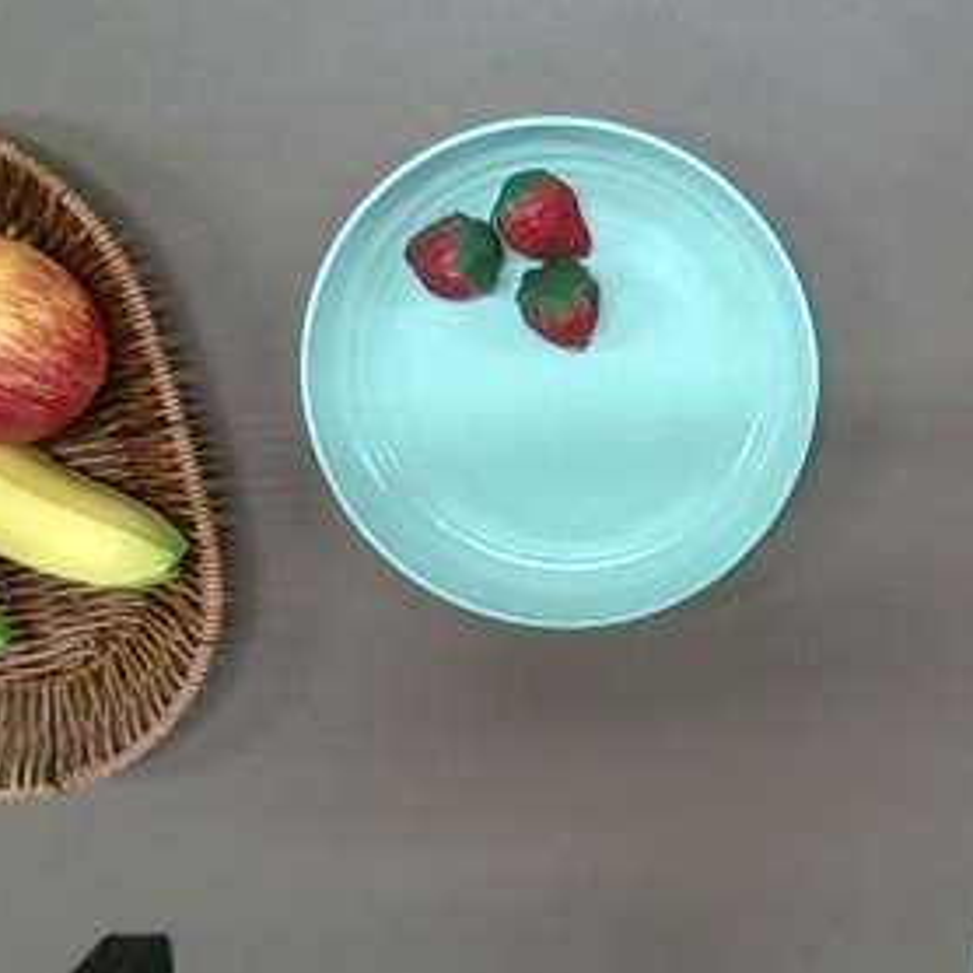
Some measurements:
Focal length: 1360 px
The span of the plate from edge to edge is 19.7 cm.
The plate has a depth from the camera of 54.6 cm.
The camera is separated from the strawberries by 49.8 cm.
The real-world distance between the plate seen at (589,477) and the strawberries seen at (544,215) is approximately 10.9 cm.
